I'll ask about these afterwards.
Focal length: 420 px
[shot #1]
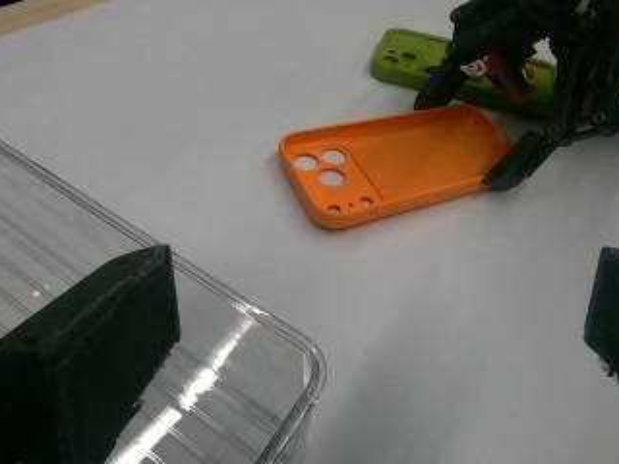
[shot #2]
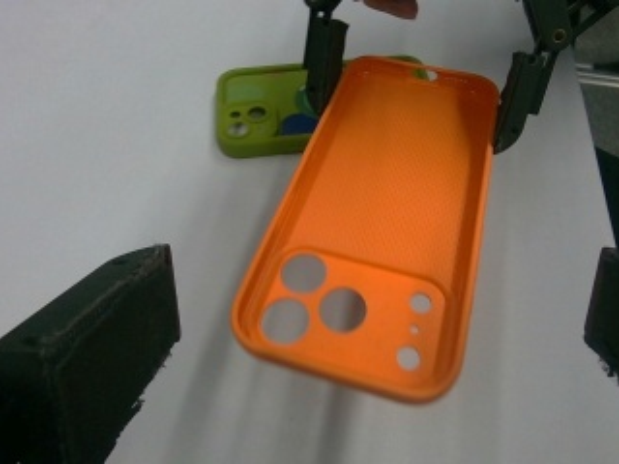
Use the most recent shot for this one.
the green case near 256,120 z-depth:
28.2 cm
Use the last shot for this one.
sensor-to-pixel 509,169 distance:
26.9 cm
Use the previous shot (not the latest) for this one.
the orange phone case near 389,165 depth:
26.4 cm
